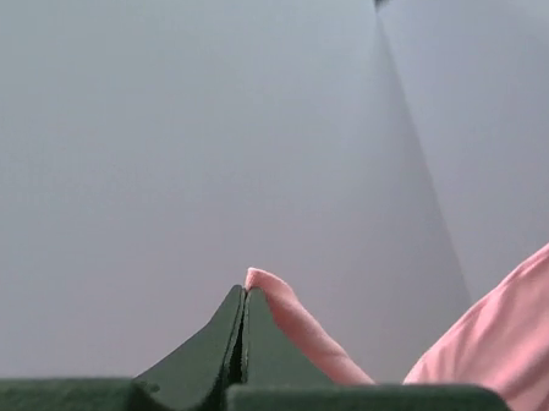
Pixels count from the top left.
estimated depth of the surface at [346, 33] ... 0.917 meters.
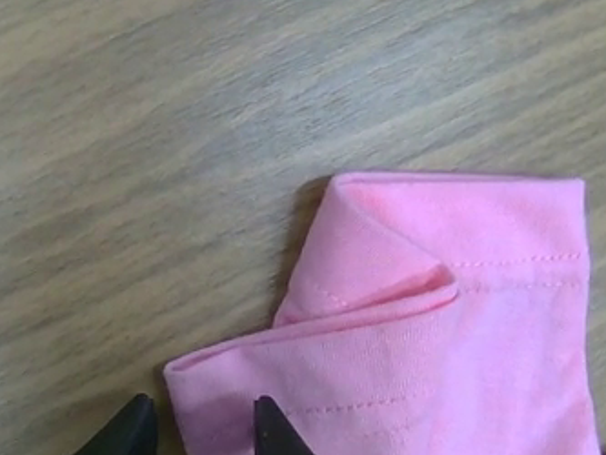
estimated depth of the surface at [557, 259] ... 0.170 meters.
